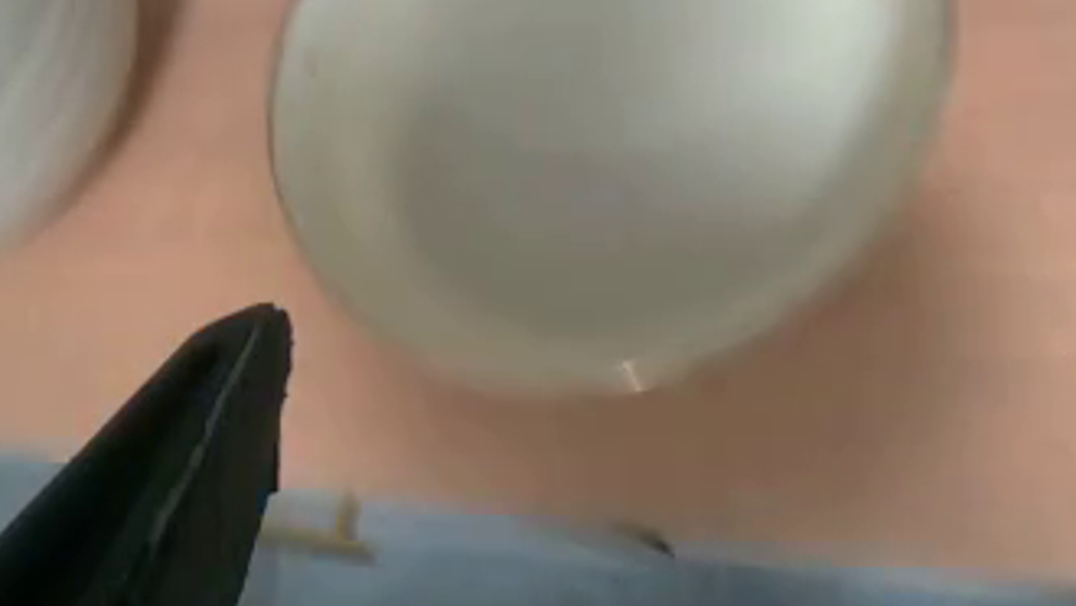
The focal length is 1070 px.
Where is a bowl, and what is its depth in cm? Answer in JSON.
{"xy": [617, 34], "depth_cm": 26.4}
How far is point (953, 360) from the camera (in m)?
0.22
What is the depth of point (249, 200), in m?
0.27
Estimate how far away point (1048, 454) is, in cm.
20.9
